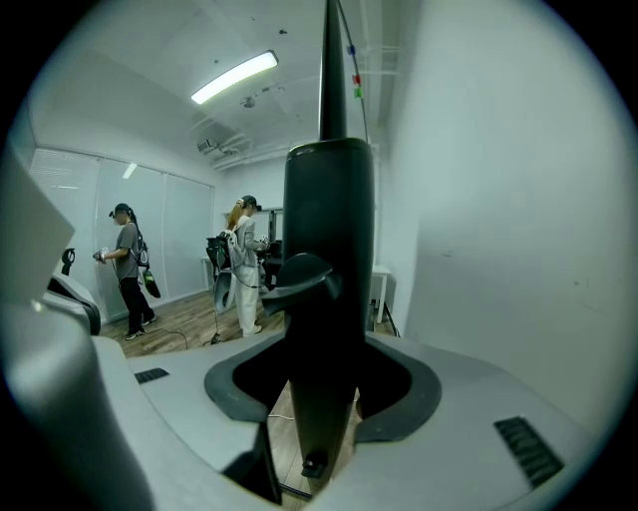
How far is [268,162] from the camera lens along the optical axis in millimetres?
2876

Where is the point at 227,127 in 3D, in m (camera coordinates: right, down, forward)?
(-1.979, -2.708, 2.330)

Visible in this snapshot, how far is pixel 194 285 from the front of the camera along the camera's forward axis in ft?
8.648

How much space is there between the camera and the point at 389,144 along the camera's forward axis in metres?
2.259

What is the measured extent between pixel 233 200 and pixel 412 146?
357.8 centimetres

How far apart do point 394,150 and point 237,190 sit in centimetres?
332.2

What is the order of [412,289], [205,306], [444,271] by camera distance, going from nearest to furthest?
[444,271], [412,289], [205,306]

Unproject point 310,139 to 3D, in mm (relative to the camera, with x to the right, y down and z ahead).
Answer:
(-189, -2132, 2390)

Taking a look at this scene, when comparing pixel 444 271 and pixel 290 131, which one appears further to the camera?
pixel 290 131

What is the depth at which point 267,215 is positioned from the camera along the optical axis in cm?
306.0

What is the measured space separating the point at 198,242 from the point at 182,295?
118.0 cm

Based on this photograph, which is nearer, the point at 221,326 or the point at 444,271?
the point at 444,271

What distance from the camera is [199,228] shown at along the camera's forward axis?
9.004 ft

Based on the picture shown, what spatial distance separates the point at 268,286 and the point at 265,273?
0.701 ft

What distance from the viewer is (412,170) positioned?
1.371 m

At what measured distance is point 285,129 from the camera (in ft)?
8.496

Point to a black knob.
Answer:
(298,275)

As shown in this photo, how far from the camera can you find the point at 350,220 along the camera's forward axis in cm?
6.7
